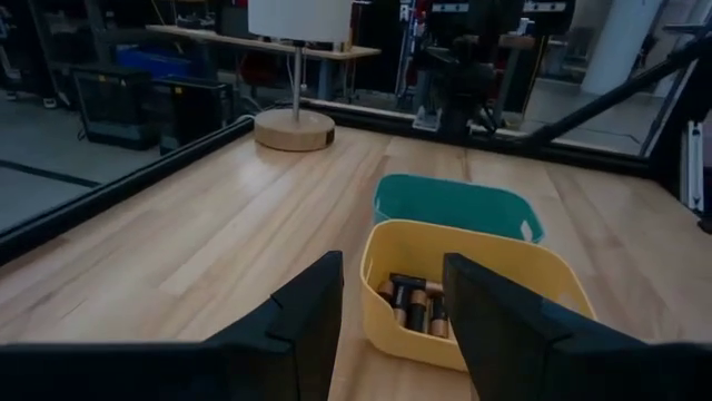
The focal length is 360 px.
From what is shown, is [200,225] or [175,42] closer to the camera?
[200,225]

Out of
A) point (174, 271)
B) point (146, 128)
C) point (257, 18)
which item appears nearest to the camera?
point (174, 271)

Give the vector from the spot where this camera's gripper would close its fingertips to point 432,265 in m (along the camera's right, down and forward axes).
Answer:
(0.054, 0.035, 0.207)

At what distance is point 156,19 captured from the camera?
3275mm

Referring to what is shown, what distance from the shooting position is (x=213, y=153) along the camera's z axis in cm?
55.6

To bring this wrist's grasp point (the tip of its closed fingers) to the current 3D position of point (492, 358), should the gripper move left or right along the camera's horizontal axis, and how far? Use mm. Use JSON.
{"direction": "right", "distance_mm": 18}

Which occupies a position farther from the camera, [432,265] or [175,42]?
[175,42]

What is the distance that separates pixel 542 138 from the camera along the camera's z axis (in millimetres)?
664

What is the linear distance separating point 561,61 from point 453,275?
469.6cm

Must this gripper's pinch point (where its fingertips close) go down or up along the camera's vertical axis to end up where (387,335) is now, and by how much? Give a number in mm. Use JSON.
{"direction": "down", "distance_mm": 70}

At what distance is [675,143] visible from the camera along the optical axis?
0.602m

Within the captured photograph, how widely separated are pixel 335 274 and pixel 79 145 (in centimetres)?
312.5

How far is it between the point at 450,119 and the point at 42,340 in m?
0.642

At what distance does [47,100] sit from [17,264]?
3867mm

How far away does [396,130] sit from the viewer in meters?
0.717

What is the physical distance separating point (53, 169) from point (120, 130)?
0.525 m

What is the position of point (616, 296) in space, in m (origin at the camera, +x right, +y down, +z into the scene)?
(0.248, 0.089, 0.343)

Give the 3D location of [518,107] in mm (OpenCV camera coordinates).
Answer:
(1599, -962, 3578)

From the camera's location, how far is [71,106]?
10.218 ft

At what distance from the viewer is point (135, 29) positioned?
3120mm

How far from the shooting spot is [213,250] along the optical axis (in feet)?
1.139

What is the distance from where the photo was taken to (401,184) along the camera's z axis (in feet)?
1.307

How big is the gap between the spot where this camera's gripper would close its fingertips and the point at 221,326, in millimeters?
207

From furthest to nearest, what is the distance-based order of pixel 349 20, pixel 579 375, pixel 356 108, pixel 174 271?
pixel 356 108 > pixel 349 20 > pixel 174 271 > pixel 579 375

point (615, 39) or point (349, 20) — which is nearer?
point (349, 20)

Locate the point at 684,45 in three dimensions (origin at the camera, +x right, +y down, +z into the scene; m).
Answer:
(0.521, -0.254, 0.571)

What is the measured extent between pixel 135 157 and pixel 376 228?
104.01 inches
